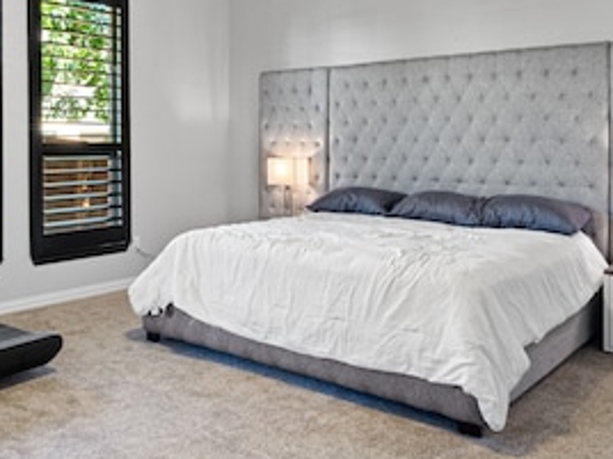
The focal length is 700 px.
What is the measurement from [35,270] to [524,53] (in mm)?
3651

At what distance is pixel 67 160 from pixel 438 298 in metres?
3.01

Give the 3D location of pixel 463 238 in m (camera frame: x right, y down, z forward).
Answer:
(0.83, 0.03, 4.06)

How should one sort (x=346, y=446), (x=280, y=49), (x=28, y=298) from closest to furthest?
(x=346, y=446) < (x=28, y=298) < (x=280, y=49)

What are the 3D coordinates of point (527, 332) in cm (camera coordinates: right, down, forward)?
(93, 43, 333)

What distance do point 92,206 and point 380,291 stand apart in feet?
9.12

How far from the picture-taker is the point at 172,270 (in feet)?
12.9

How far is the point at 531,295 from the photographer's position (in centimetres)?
344

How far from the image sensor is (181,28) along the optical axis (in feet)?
18.9

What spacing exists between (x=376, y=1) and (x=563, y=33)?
140cm

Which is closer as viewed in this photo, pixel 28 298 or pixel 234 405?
pixel 234 405

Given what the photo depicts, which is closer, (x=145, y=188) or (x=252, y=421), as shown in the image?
(x=252, y=421)

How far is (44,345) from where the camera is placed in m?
3.41

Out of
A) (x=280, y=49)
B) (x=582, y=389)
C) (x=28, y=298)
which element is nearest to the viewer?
(x=582, y=389)

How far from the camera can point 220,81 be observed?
6.22 m

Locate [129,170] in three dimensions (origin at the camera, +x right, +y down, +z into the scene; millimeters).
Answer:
(-1410, -472, 5359)

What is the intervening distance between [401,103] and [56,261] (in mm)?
2807

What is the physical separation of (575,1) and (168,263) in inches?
122

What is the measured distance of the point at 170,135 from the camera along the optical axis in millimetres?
5734

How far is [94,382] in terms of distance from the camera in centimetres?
343

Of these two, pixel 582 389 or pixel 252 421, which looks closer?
pixel 252 421

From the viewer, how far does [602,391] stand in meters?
3.63

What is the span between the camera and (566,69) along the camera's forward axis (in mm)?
4696
